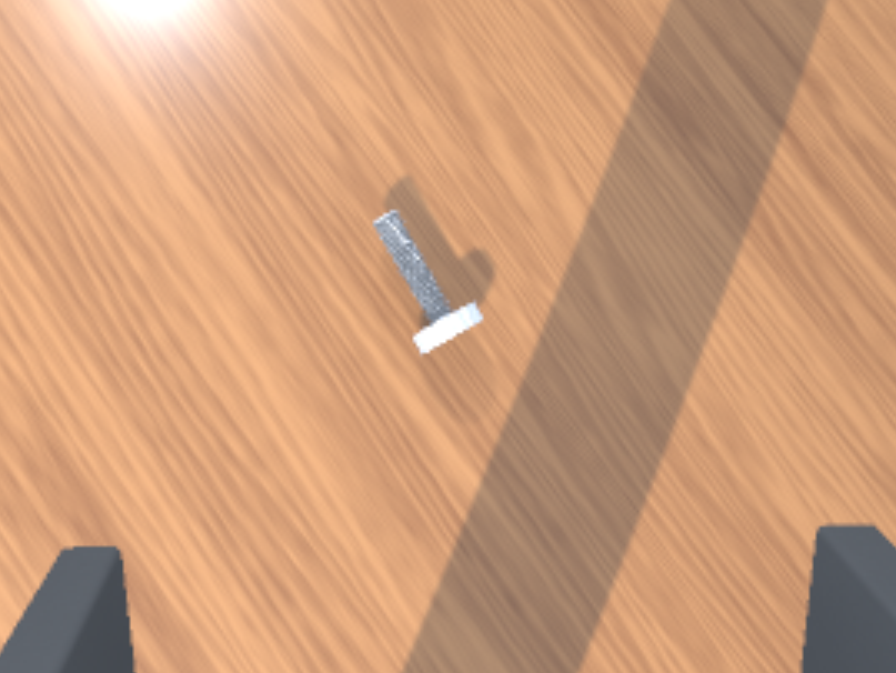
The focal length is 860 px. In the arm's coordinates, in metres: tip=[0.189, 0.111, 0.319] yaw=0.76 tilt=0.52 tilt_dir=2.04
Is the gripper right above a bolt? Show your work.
Bolt: pixel (424, 284)
Where the gripper would land: (318, 517)
Gap right in the image: about 0.043 m
Gap up in the image: about 0.089 m
Image right, in the arm's axes = (cos(yaw), sin(yaw)) = (cos(0.76), sin(0.76)) = (0.725, 0.689)
Image up, in the arm's axes = (-sin(yaw), cos(yaw)) = (-0.689, 0.725)
Move = gap right * image right + gap up * image up = 0.043 * (0.725, 0.689) + 0.089 * (-0.689, 0.725) = (-0.030, 0.094) m
Target = tip + move = (0.189, 0.111) + (-0.030, 0.094) = (0.159, 0.205) m
Distance to move = sqrt((-0.030)^2 + 0.094^2) = 0.099 m
Lined up (within 0.02 m)? 0.099 >= 0.02, so no
